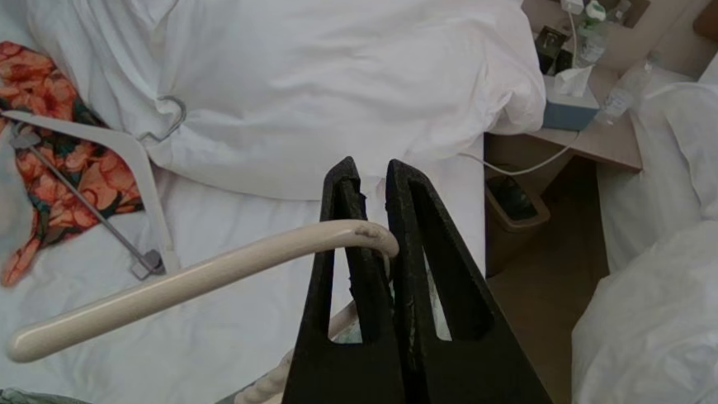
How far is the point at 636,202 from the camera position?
55.26 inches

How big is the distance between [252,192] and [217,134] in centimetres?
12.8

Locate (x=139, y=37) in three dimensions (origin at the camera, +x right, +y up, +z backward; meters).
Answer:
(-0.364, 0.273, -0.866)

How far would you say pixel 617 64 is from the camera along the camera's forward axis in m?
1.681

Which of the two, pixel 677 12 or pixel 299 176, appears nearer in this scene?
pixel 299 176

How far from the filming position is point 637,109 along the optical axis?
152.3 centimetres

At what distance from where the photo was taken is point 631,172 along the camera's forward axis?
146.5cm

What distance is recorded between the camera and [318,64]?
0.862m

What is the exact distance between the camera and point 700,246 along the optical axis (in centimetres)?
109.8

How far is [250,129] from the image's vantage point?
865 millimetres

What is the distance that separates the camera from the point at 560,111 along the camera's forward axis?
1393 mm

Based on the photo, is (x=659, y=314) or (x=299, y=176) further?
(x=659, y=314)

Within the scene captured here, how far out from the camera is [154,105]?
2.894 feet

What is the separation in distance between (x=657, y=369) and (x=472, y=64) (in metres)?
0.667

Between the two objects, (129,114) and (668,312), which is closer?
(129,114)

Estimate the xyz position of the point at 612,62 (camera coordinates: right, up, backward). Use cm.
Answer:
(78.4, 43.4, -167.5)

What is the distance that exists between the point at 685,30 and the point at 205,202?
4.809 feet

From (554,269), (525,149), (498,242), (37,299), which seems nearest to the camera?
(37,299)

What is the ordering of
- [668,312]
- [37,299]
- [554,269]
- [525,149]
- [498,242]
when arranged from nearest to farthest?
1. [37,299]
2. [668,312]
3. [525,149]
4. [498,242]
5. [554,269]

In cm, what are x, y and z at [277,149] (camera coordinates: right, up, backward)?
(-13.6, 8.7, -88.3)

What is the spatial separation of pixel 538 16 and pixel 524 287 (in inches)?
32.98

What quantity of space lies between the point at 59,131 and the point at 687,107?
4.588ft

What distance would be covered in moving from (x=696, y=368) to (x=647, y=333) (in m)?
0.098
